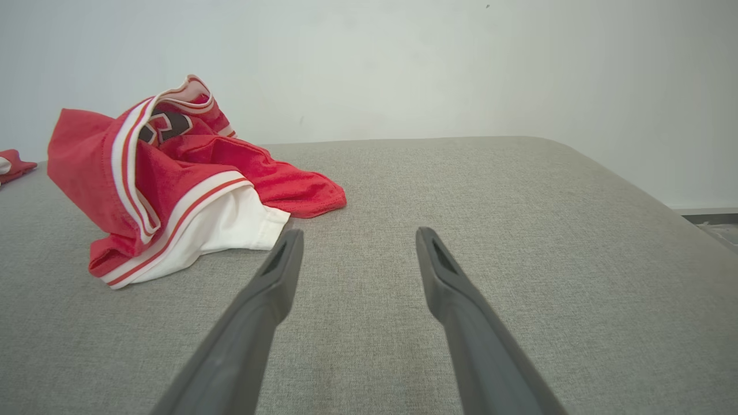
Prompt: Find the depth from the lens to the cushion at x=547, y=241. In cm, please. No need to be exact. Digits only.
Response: 24

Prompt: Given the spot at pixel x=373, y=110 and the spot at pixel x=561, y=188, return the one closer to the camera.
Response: spot at pixel x=561, y=188

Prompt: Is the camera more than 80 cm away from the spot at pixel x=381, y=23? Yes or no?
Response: No.

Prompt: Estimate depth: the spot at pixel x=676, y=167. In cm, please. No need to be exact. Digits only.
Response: 70

